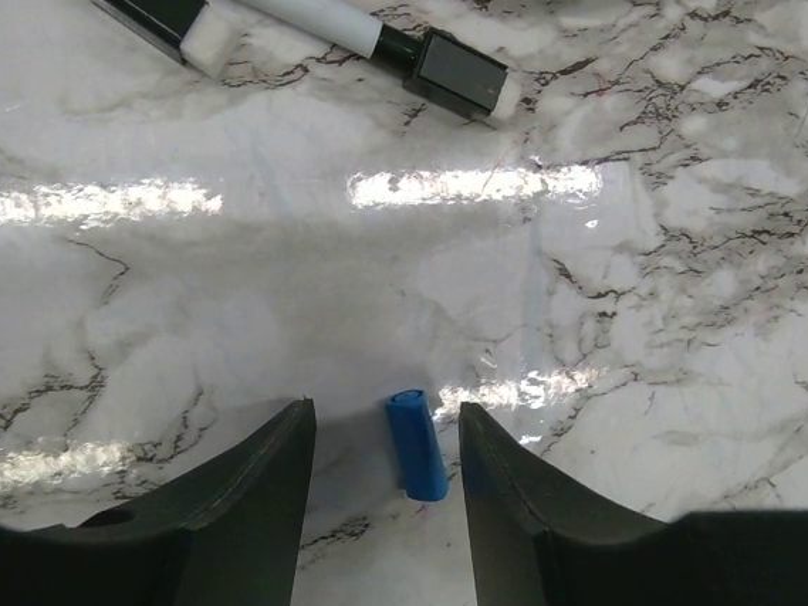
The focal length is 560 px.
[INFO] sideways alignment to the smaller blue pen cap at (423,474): Right by 0.4 in
